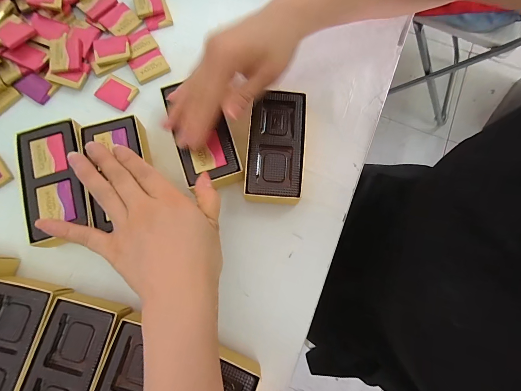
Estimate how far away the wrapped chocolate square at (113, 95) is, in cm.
31.0
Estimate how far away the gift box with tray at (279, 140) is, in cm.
28.5
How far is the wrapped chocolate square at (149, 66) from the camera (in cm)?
31.8
